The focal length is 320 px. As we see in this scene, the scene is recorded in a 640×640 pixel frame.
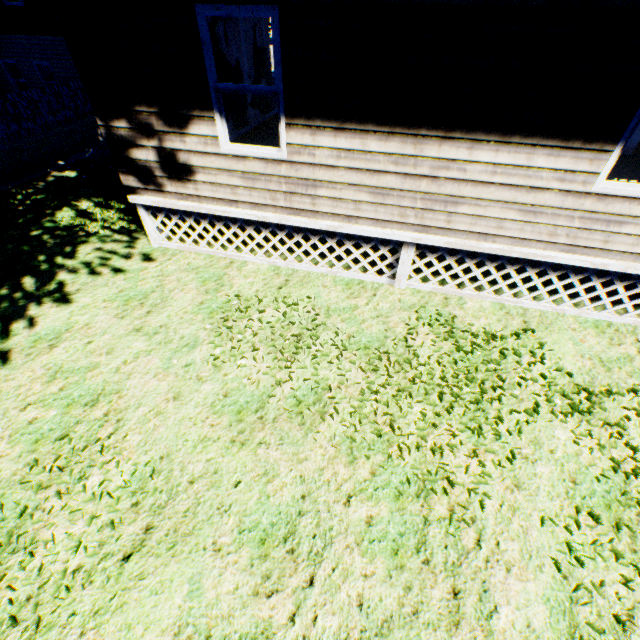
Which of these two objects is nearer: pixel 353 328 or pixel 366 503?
pixel 366 503

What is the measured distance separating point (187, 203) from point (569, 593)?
22.4 ft

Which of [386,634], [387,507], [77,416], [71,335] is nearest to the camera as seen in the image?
[386,634]

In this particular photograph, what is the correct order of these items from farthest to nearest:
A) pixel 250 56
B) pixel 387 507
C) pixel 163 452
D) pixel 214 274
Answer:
pixel 250 56 → pixel 214 274 → pixel 163 452 → pixel 387 507

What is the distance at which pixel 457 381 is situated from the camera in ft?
13.9

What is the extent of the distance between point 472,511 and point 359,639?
1495 millimetres

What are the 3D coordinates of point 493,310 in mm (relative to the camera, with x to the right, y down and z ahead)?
(2876, -157, 5305)

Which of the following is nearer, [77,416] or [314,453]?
[314,453]

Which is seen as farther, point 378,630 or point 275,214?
point 275,214

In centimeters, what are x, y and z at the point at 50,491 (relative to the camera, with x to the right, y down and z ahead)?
(-273, 174, 324)

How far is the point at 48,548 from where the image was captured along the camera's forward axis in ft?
9.52

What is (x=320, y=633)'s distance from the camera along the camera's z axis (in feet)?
8.30

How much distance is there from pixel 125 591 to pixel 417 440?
3.06m

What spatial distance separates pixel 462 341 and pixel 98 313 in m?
5.70

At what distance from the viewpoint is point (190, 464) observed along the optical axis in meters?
3.45

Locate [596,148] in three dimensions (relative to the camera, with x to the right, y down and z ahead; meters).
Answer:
(3.19, -1.98, 3.70)

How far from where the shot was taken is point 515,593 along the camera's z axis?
2.72 m

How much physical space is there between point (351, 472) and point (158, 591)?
6.42 ft

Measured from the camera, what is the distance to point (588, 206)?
4105 mm

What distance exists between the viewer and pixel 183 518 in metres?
3.08

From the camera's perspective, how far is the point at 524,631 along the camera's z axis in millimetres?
2553

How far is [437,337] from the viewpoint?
483 centimetres

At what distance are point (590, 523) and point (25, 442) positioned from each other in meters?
5.98
